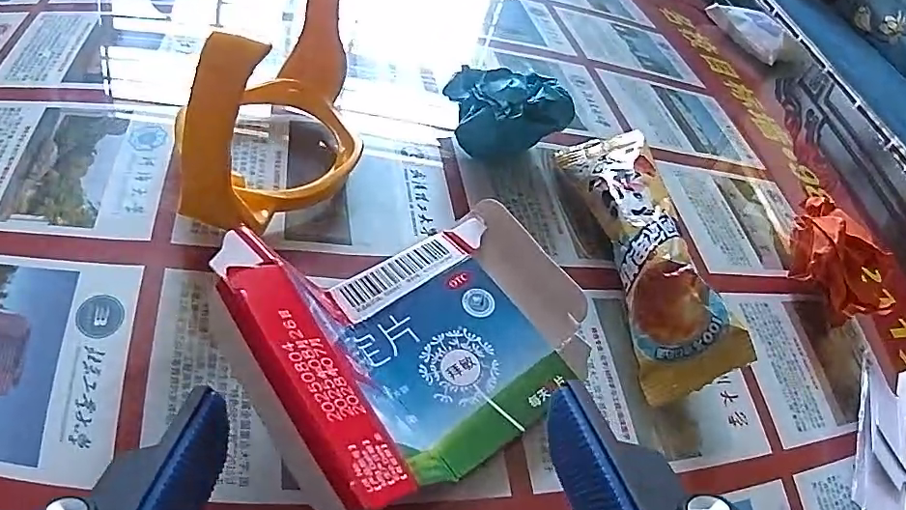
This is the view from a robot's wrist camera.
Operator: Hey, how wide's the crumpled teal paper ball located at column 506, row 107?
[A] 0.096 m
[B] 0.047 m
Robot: B
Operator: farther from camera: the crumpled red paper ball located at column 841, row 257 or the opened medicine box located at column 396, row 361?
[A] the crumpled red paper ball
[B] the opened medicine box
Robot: A
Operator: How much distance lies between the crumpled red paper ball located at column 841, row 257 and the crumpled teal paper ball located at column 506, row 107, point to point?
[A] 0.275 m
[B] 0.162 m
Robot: B
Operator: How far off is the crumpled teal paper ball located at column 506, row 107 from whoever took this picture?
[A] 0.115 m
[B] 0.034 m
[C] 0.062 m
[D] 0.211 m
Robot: D
